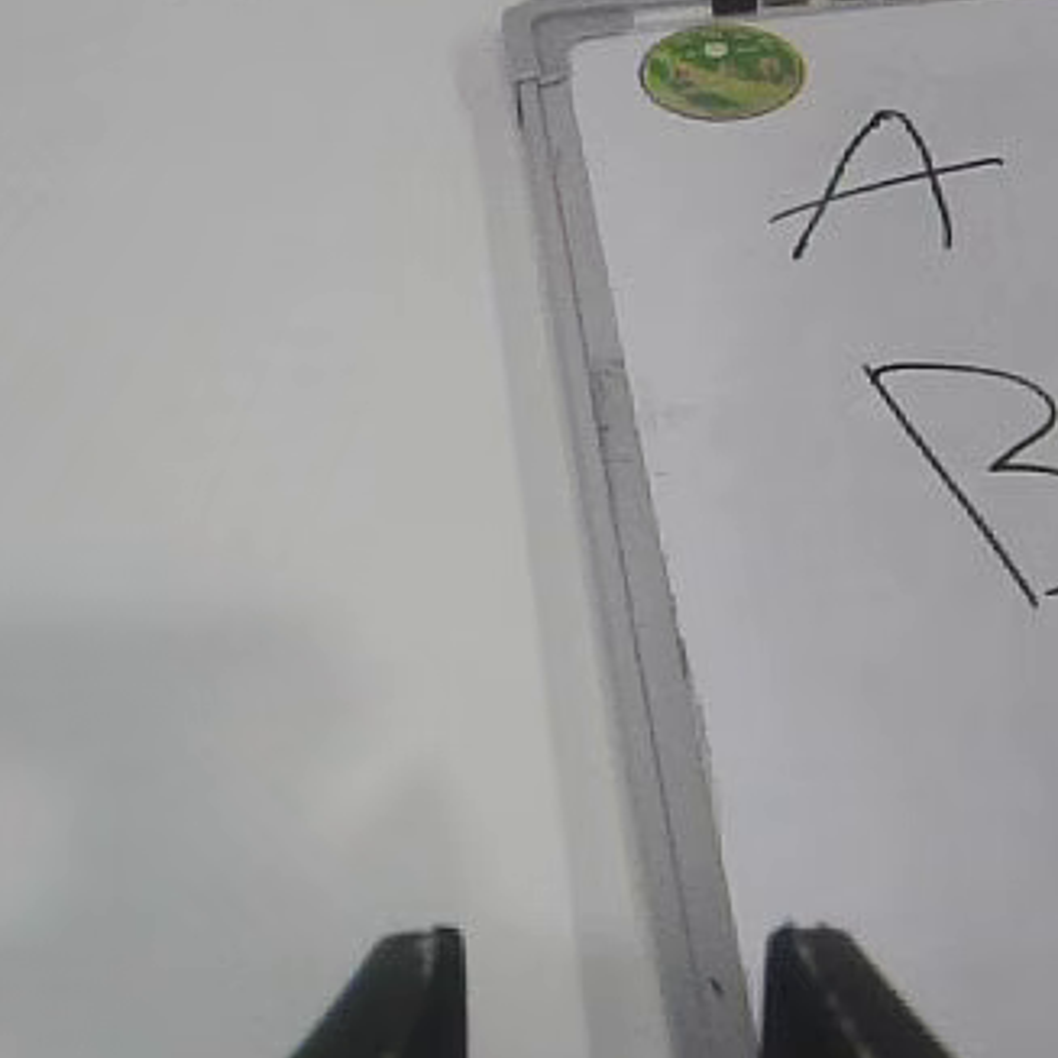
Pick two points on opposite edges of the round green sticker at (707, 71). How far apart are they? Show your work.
Physical span ~ 5.4 cm
Opposite edges: (642, 71), (804, 71)
Span in the image = 804 - 642 = 162 px
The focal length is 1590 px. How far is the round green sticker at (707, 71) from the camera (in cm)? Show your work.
Depth = focal length * physical span / span in the image = 1590 * 5.4 / 162 = 53.0 cm
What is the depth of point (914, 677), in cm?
38.0
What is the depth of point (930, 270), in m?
0.47
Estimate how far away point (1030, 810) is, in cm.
35.6
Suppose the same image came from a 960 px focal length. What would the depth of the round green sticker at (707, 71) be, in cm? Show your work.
Depth = focal length * physical span / span in the image = 960 * 5.4 / 162 = 32.0 cm
